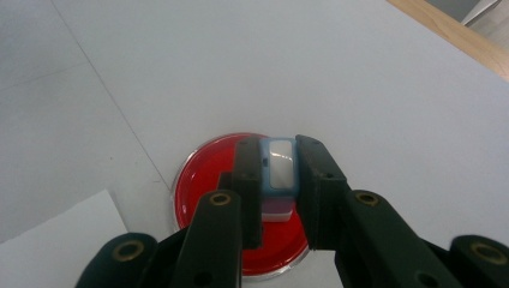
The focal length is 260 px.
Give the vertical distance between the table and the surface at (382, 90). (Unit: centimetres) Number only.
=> 0.0
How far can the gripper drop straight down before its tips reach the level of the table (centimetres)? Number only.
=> 4.6
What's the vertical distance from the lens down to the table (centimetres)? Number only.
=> 14.4
